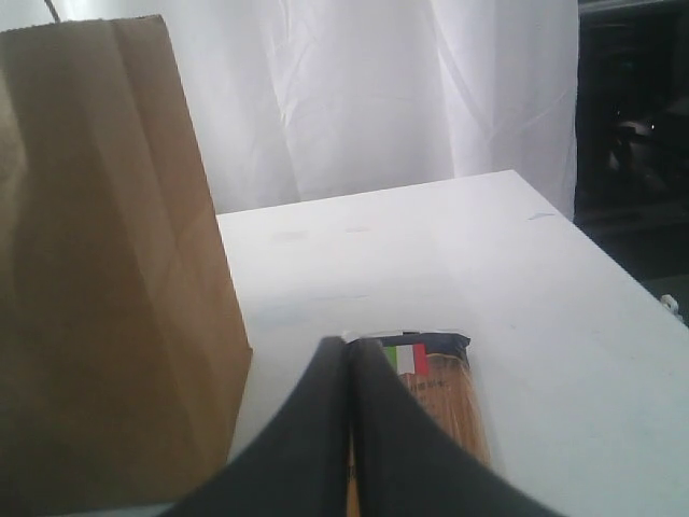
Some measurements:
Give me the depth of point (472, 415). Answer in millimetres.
327 millimetres
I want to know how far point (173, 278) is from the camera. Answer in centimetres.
28.5 centimetres
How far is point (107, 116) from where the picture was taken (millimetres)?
234 millimetres
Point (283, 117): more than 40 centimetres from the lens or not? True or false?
True
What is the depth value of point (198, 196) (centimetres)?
34.1 centimetres
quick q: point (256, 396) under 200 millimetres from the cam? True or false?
False
